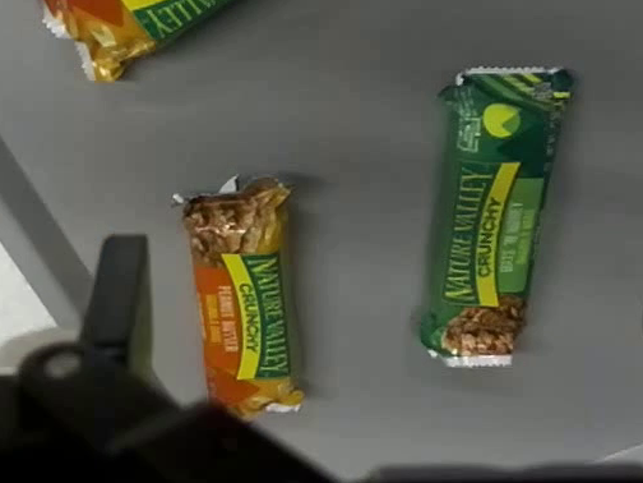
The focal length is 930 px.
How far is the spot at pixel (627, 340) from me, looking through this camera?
0.452 metres
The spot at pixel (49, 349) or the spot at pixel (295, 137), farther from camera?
The spot at pixel (295, 137)
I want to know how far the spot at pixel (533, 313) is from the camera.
0.441 metres
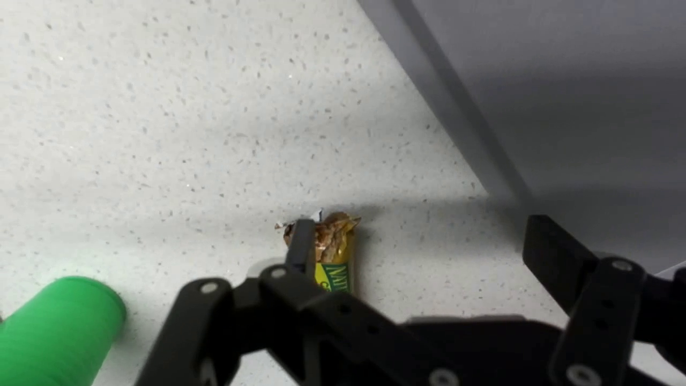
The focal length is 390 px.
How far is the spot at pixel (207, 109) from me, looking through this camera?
0.217 metres
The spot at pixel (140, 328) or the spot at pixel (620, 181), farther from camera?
The spot at pixel (140, 328)
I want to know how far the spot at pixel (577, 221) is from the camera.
0.246 metres
